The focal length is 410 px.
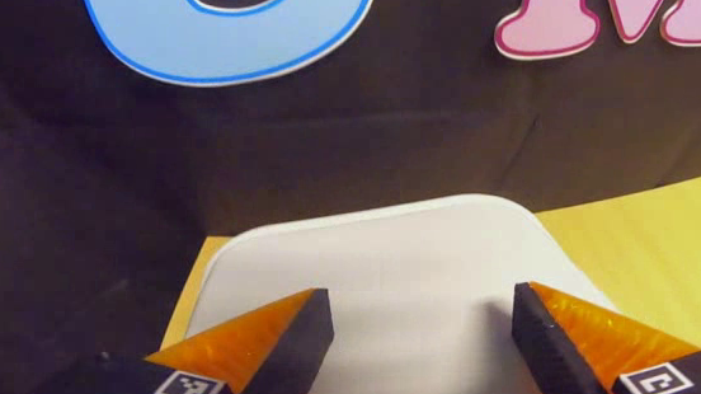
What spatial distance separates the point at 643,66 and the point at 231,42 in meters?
0.459

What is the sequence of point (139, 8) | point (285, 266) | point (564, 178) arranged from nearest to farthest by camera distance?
point (285, 266) → point (139, 8) → point (564, 178)

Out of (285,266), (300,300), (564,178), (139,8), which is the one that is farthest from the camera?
(564,178)

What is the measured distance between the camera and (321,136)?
43.9 cm

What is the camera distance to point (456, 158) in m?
0.477

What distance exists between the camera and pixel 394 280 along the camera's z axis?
8.65 inches

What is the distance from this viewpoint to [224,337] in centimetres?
12.0

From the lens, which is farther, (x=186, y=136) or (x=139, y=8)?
(x=186, y=136)

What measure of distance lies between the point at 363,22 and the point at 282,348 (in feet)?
1.032

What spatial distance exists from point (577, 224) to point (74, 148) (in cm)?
73.0

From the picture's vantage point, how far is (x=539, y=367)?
116mm

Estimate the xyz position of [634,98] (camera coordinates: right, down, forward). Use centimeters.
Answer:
(35.3, -12.4, 40.3)

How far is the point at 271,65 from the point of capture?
0.360 metres

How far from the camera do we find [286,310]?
142mm

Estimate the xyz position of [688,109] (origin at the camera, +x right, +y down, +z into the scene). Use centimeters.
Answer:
(47.7, -11.3, 41.8)

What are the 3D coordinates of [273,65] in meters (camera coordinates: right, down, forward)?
(-0.076, -0.136, 0.360)

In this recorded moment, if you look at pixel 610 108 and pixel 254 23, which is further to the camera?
pixel 610 108

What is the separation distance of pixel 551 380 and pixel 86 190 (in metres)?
0.581

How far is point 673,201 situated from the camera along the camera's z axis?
1.787 feet

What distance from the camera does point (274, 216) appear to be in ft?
1.846

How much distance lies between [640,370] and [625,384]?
11mm

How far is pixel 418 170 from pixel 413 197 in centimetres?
6.2

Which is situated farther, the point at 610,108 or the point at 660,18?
the point at 610,108
